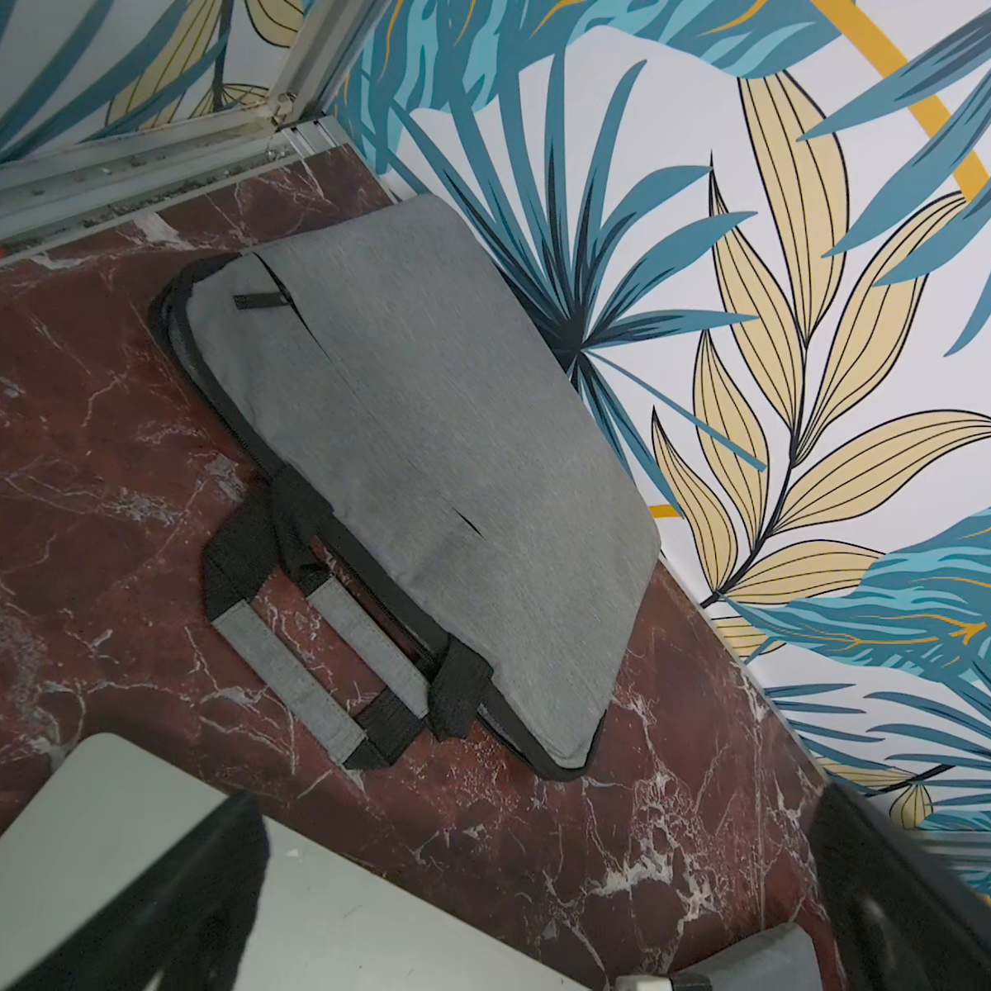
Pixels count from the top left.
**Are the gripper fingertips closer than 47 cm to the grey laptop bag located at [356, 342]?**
Yes.

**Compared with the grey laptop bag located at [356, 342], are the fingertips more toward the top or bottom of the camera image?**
Bottom.

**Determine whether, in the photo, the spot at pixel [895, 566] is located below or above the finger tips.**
Above.

